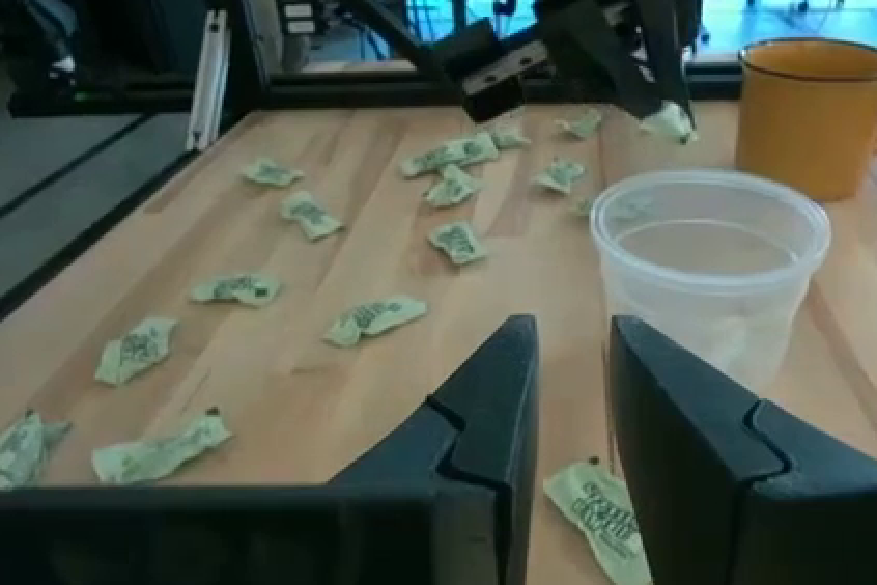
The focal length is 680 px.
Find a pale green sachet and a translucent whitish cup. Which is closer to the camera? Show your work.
Pale green sachet: at (133, 461), depth ≈ 29.9 cm
Translucent whitish cup: at (714, 239), depth ≈ 35.6 cm
Comparison: 29.9 < 35.6
Answer: pale green sachet
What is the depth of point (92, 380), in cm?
35.4
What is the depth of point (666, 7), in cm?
30.9
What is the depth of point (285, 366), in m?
0.358
